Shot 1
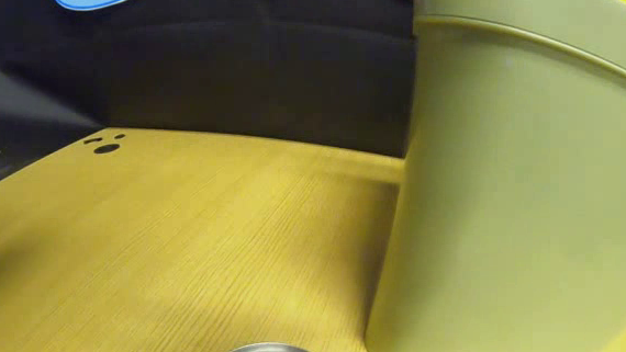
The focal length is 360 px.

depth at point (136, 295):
25.9 cm
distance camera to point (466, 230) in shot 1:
15.5 cm
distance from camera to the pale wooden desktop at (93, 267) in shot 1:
29.0 cm
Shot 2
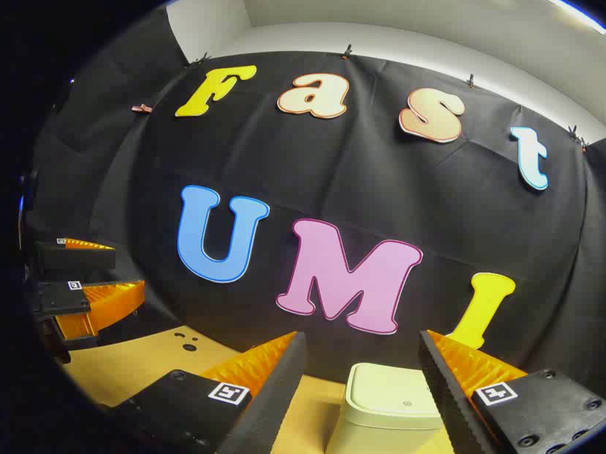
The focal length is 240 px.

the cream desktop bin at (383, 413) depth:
22.8 cm
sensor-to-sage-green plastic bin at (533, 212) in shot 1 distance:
13.9 cm
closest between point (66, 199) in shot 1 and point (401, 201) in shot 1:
point (401, 201) in shot 1
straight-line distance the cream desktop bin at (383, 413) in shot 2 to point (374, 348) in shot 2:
37.5 cm
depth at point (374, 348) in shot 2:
58.0 cm
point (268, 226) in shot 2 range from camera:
64.8 cm
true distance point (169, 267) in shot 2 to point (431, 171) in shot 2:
90.4 cm
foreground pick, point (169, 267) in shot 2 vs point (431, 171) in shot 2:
point (431, 171) in shot 2
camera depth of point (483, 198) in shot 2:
51.0 cm
